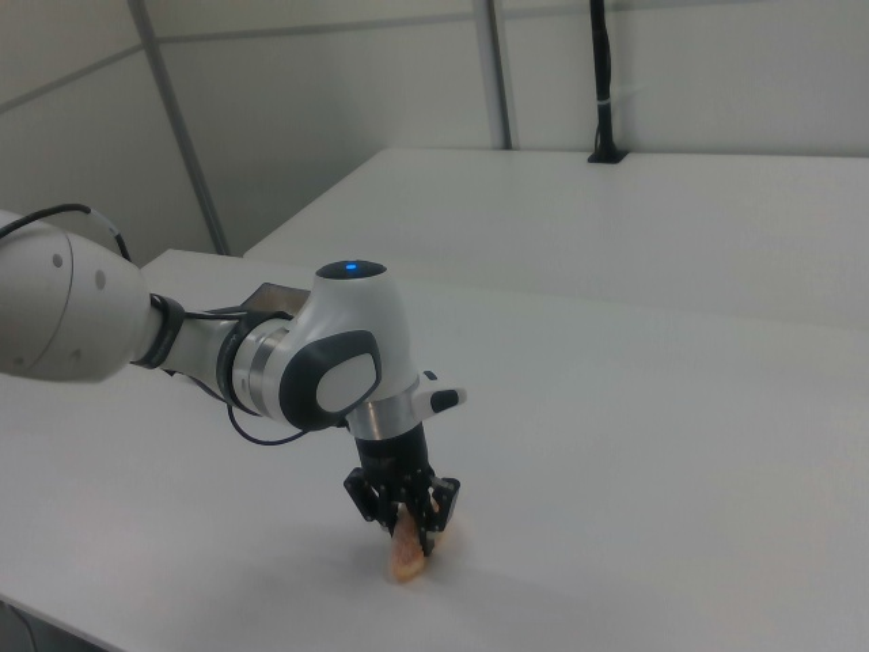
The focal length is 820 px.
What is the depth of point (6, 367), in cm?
55.8
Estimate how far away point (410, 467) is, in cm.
87.0
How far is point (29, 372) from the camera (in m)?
0.562
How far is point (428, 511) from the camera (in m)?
0.932
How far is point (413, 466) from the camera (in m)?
0.872
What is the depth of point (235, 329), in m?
0.790
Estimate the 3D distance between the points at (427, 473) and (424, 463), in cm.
1.7
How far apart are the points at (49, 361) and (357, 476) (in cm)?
43.7
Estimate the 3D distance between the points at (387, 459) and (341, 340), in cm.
16.8
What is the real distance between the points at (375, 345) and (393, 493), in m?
0.207
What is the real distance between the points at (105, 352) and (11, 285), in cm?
7.8
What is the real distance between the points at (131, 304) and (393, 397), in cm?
30.6
